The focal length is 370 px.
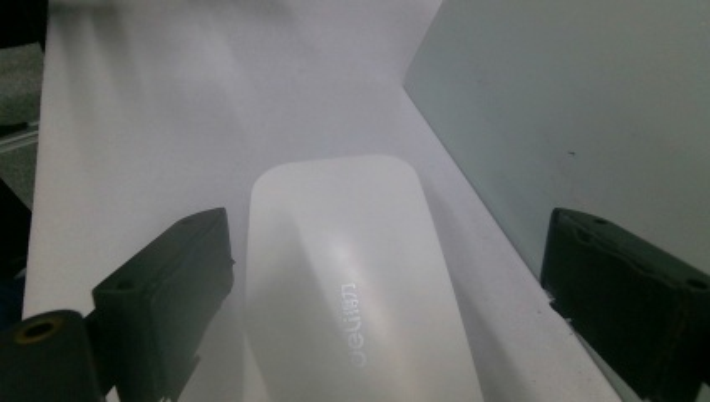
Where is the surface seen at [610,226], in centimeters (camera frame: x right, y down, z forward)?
(5.5, 0.6, 7.7)

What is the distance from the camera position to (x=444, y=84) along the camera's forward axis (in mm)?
169

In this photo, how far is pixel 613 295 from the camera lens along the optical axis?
0.228ft

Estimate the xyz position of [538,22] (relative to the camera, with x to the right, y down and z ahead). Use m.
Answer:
(0.064, -0.062, 0.126)

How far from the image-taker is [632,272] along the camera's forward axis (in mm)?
66

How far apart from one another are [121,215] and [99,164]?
3.3 centimetres

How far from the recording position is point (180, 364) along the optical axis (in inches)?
2.76

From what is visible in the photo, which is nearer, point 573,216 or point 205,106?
point 573,216

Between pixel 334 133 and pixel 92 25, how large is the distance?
0.589 ft

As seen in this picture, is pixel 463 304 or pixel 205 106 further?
pixel 205 106

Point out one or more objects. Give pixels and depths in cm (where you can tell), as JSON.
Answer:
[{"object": "mouse", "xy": [352, 293]}, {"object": "panel", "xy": [571, 109], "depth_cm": 11.9}]

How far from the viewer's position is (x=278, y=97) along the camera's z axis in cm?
19.2

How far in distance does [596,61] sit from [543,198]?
0.155 ft

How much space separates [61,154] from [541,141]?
0.689 feet

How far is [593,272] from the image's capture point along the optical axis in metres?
0.07

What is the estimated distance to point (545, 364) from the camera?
121 mm

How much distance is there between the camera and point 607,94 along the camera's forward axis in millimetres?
110

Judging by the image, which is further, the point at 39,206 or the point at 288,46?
the point at 288,46
